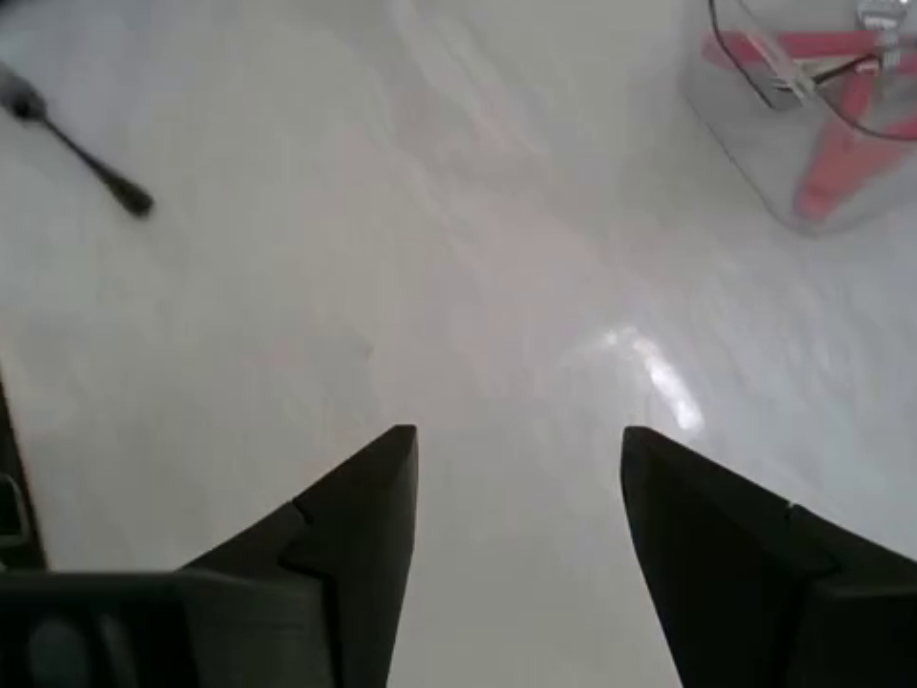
> If a strip of tape covers one side edge of the picture far enough to hide the dark grey handle seen at 132,193 but not the pink handle seen at 870,159, which edge is it on: left or right?
a) right
b) left
b) left
> Is the gripper's left side, from the camera's view, the side facing the dark grey handle seen at 132,193?
a) yes
b) no
a) yes
